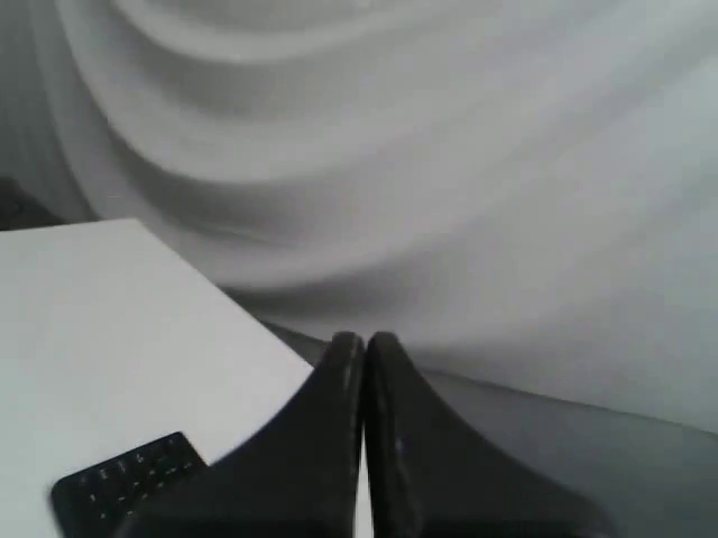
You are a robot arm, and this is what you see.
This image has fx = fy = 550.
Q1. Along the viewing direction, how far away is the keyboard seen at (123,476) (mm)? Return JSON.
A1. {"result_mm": 589}

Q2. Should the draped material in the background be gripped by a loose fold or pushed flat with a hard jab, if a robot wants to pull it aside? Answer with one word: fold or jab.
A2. Fold

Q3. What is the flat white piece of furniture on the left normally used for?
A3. It is a table or desk, used for holding things and working on.

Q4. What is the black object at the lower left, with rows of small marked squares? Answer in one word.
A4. Keyboard

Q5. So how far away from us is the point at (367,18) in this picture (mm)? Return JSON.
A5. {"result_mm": 891}

